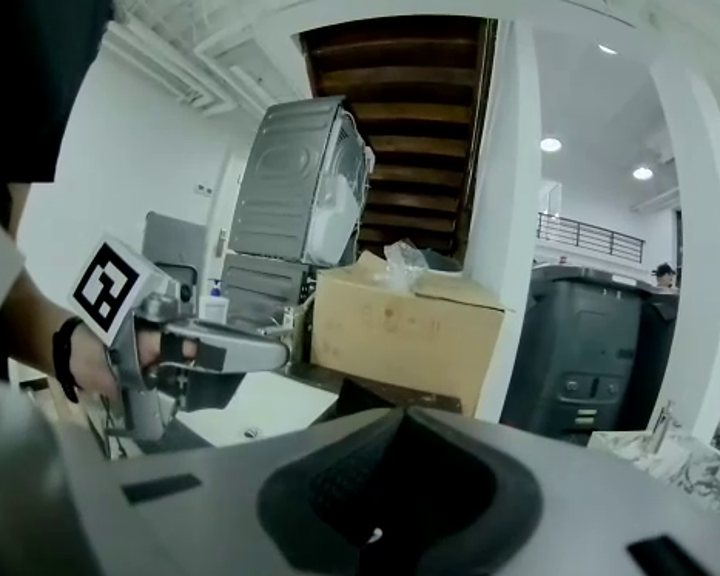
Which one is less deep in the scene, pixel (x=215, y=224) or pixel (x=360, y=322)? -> Pixel (x=360, y=322) is the nearer one.
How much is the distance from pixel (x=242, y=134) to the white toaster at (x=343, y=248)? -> This photo doesn't show any white toaster.
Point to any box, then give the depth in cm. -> (x=406, y=327), 57.4 centimetres
